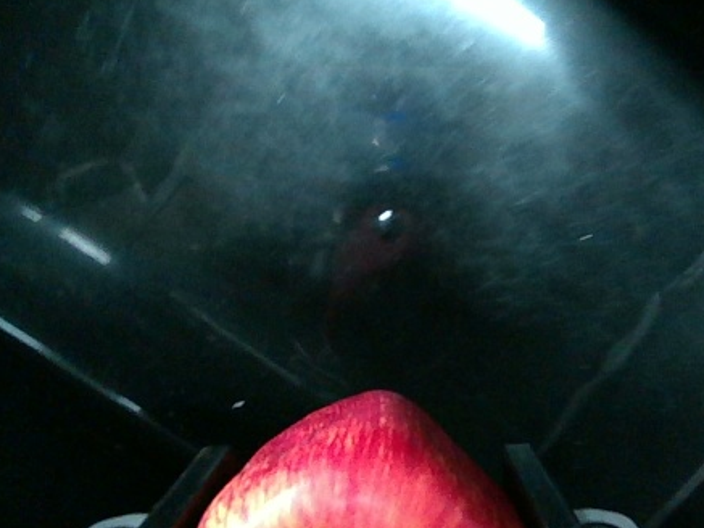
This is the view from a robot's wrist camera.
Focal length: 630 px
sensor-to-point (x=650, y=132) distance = 194 millimeters
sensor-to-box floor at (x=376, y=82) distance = 198 millimeters
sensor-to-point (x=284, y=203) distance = 211 millimeters
